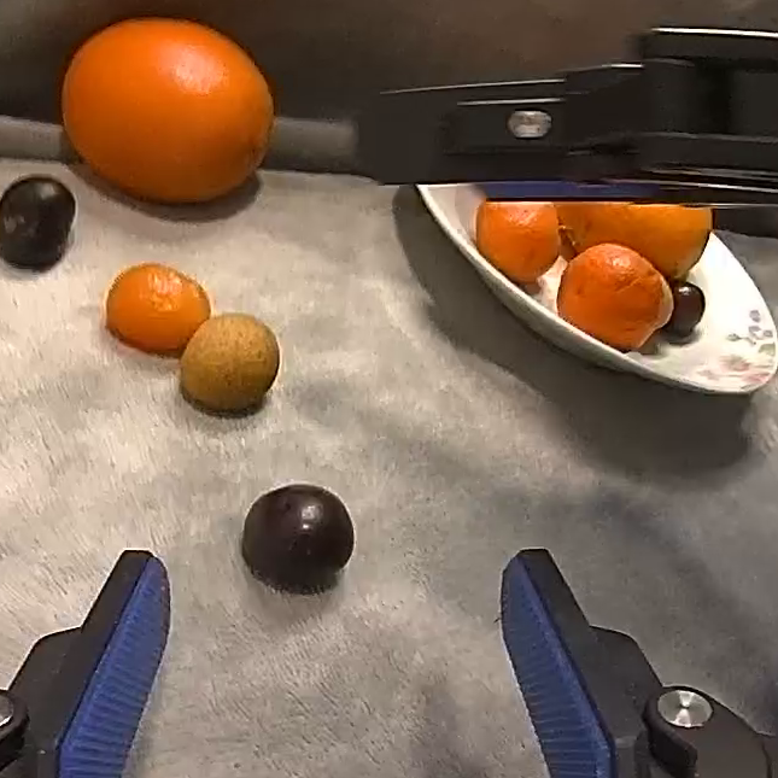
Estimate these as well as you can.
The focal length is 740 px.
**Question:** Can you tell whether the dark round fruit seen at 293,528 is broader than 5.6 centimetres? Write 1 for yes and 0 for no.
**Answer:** 0

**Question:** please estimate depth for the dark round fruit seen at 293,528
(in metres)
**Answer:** 0.160 metres.

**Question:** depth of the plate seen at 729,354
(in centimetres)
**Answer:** 27.8 centimetres.

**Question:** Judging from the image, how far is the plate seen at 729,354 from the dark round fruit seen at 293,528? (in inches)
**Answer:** 8.4 inches.

